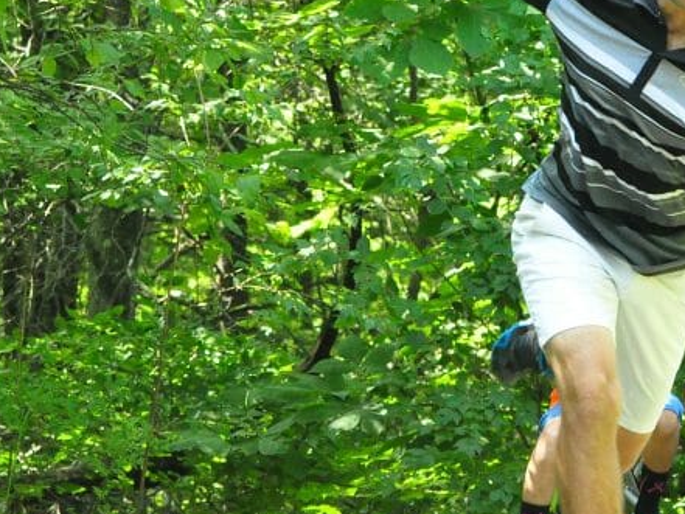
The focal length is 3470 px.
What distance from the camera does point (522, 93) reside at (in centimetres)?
1933

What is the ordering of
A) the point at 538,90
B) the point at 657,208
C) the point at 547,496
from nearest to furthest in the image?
1. the point at 657,208
2. the point at 547,496
3. the point at 538,90

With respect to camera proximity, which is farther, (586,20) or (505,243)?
(505,243)

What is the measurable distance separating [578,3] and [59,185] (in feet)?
35.4

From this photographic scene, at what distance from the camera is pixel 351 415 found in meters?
19.5

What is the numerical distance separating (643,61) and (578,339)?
0.72m

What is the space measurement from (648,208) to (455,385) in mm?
11787

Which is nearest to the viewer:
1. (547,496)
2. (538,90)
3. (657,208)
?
(657,208)

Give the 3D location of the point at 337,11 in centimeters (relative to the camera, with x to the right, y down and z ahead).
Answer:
(-3, -138, 1954)

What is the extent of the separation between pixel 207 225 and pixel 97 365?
249 cm

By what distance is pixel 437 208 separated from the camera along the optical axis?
62.3 ft

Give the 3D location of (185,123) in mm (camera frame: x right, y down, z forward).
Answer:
(-886, -754, 19576)

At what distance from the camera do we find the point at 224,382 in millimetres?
20399

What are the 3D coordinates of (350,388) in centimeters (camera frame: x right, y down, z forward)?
(4, 76, 1985)

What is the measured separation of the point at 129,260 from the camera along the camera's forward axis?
943 inches

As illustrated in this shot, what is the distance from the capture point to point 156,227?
992 inches

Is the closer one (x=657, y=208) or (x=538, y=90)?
(x=657, y=208)

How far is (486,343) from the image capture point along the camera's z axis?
21042 millimetres

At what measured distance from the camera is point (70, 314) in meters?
22.0

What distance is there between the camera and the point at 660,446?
1496cm

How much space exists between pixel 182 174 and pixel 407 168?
2082 mm

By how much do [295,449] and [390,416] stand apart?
1535mm

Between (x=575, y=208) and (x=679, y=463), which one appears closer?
(x=575, y=208)
